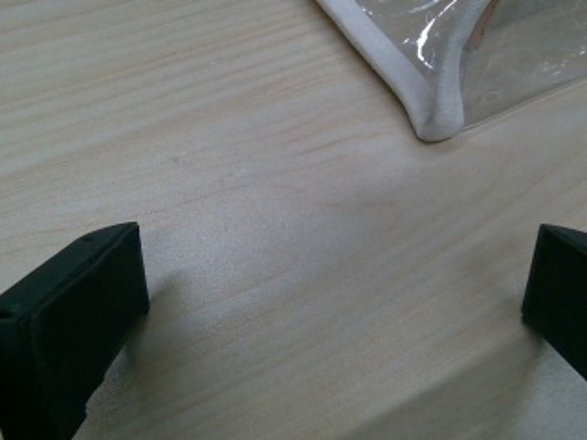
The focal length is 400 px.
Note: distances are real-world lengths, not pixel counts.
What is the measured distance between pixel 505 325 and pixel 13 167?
0.14m

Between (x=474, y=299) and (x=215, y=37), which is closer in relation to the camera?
(x=474, y=299)

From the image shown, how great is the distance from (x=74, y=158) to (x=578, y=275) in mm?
129

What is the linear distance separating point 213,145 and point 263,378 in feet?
0.22

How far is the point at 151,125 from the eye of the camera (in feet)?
0.41

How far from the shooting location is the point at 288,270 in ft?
0.34

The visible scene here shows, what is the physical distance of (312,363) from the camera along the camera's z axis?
0.09 metres

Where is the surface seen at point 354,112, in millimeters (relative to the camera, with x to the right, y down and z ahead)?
(19, -33, 124)

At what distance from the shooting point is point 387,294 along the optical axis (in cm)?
9.9

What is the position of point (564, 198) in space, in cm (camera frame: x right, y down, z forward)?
(7.5, -0.6, 10.9)

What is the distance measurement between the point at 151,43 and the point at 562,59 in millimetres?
140

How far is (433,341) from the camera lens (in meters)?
0.09

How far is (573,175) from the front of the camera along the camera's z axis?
112mm

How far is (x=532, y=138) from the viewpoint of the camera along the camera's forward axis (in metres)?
0.12

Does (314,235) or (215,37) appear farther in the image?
(215,37)

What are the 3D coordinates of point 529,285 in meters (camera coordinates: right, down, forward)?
(0.051, 0.014, 0.085)

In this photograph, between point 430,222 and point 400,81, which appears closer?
point 430,222

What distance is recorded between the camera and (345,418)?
3.43 inches

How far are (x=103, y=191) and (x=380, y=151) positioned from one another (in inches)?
3.17

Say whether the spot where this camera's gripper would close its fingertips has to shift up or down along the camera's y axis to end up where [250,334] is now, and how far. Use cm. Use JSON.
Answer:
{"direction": "down", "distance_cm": 2.0}

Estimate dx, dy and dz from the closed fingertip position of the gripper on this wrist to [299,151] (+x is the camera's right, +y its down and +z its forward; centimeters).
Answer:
(-0.9, -2.8, 0.4)

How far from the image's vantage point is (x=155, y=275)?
0.336ft

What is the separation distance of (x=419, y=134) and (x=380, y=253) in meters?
0.04

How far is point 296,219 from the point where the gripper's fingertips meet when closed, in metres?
0.01

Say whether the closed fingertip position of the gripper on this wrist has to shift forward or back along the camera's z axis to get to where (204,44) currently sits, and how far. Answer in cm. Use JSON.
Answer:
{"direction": "forward", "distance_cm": 2.5}
